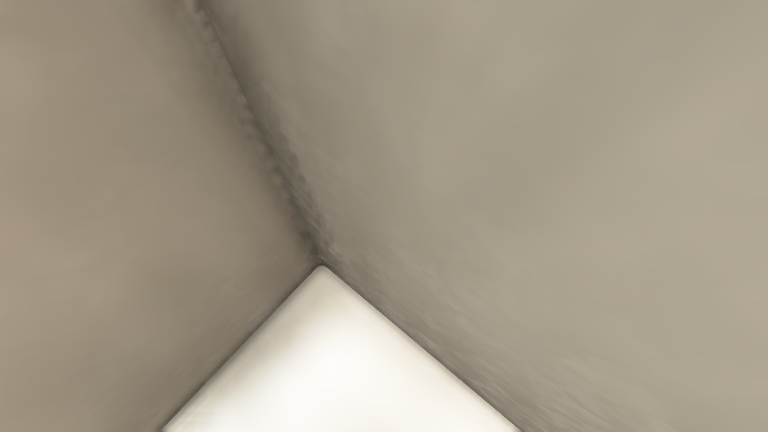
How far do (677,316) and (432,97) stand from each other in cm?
12.5

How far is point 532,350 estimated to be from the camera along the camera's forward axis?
21.3 cm

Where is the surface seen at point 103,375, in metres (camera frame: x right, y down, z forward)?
(-0.295, 0.167, 0.293)

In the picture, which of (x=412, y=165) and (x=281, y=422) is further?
(x=281, y=422)

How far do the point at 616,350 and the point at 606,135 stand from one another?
128mm

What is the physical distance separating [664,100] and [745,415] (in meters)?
0.15

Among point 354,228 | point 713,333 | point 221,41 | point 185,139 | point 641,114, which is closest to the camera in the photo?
point 641,114

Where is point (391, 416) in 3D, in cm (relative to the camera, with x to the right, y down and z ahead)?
(1.3, 34.4, 47.9)

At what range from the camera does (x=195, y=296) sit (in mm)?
338

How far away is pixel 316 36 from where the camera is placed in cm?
12.6

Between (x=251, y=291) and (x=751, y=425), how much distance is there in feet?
1.59

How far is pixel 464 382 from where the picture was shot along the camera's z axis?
500mm

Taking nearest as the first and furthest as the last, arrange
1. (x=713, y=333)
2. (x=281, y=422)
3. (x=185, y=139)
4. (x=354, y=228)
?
1. (x=713, y=333)
2. (x=185, y=139)
3. (x=354, y=228)
4. (x=281, y=422)

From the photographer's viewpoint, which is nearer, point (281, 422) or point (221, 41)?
point (221, 41)

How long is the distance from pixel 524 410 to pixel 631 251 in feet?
1.20

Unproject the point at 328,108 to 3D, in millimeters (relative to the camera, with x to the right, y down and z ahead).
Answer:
(-32, -62, 161)

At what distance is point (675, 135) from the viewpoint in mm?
69

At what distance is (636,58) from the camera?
0.06m

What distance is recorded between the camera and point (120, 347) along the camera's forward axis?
11.40 inches

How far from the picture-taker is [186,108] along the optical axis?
20.8cm

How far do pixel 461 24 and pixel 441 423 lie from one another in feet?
1.88

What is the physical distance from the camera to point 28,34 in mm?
133
